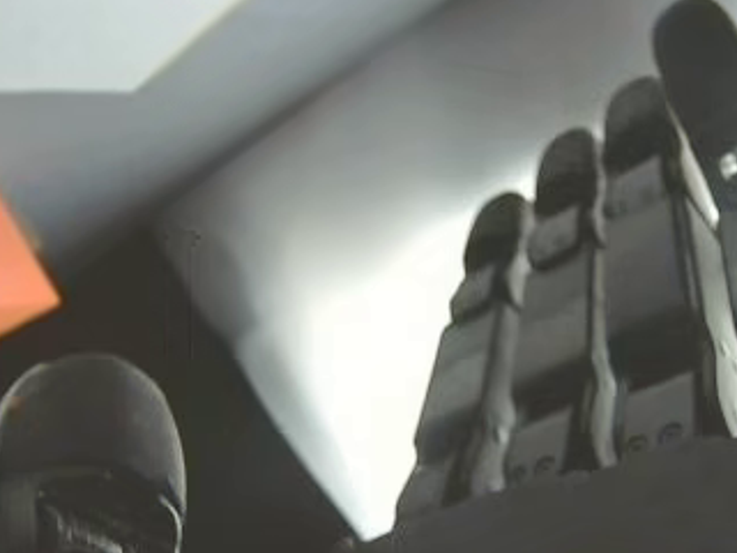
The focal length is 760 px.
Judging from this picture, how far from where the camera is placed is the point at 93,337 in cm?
65.5

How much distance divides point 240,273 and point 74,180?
0.462ft

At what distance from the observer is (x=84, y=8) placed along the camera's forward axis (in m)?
0.269

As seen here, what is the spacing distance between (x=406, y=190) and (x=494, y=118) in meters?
0.071

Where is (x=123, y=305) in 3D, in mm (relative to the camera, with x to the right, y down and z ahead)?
(-192, 25, 646)

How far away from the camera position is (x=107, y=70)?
321mm

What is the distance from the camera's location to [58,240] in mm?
523

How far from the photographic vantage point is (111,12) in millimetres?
280

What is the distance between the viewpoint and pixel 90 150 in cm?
39.9

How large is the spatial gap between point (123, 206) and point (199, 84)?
0.166 m

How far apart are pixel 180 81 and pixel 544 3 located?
194 millimetres

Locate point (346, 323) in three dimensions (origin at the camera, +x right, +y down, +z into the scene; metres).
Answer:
(-0.014, 0.032, 0.515)

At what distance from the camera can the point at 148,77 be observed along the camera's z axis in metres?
0.345

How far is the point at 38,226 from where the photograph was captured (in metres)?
0.474

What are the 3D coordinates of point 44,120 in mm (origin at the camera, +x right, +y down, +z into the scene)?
(-127, -61, 338)

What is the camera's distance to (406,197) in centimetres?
48.2

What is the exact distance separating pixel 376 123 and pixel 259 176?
0.093 metres

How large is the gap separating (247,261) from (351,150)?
109 millimetres
